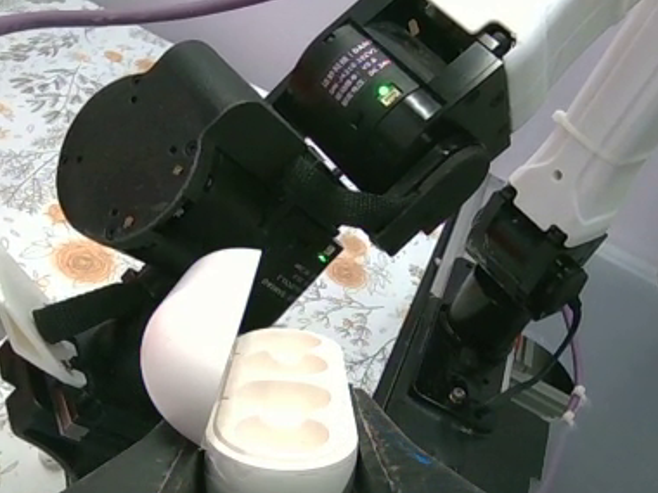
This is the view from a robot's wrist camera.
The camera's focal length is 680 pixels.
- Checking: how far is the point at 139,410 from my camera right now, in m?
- 0.263 m
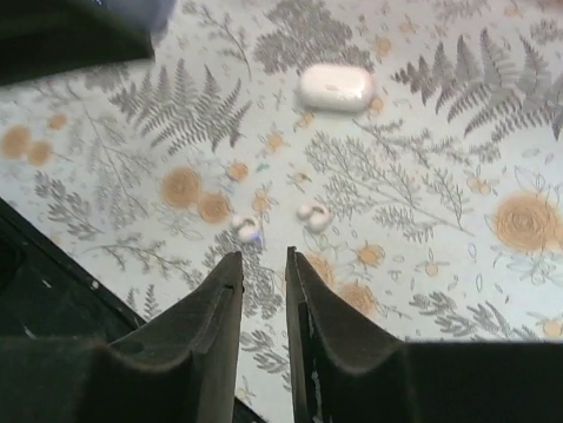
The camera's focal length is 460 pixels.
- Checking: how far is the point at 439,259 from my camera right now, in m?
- 0.359 m
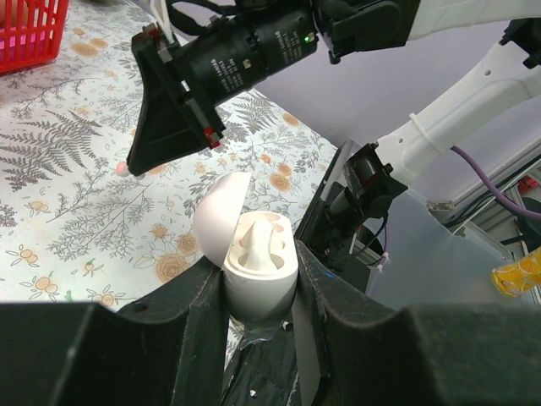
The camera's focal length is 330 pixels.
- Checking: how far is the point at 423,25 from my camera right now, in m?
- 0.276 m
